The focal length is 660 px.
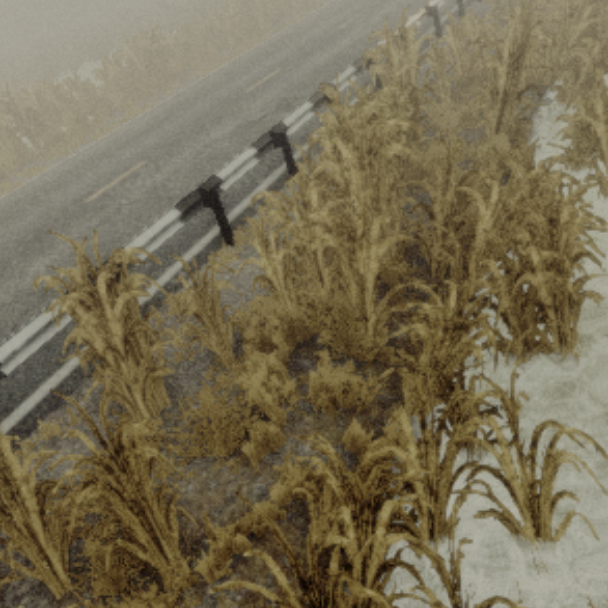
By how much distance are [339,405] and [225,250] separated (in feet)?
11.9

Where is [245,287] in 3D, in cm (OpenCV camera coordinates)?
(-73, -26, 818)

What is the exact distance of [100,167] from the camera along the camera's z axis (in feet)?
45.4

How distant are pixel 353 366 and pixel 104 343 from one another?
222 cm

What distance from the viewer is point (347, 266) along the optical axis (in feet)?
20.0

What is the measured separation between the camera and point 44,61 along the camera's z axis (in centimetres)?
3323

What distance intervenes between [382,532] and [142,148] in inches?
470

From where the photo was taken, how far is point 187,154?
41.9 ft

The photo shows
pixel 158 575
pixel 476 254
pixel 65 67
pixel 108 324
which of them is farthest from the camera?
pixel 65 67

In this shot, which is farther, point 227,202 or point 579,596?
point 227,202

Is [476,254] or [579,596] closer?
[579,596]

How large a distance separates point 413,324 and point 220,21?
22550 mm

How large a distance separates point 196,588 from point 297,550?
29.1 inches

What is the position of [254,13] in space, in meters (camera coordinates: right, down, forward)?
(-2.09, -12.13, 26.15)

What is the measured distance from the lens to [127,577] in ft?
15.9

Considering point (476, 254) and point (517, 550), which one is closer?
point (517, 550)

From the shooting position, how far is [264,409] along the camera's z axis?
5.84m

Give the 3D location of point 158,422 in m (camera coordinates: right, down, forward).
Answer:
(-1.29, 0.99, 5.96)

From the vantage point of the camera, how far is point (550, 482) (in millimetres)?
4324

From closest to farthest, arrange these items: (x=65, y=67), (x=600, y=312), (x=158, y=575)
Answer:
(x=158, y=575) < (x=600, y=312) < (x=65, y=67)

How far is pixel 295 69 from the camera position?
16656 millimetres

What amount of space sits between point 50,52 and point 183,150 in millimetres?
26007
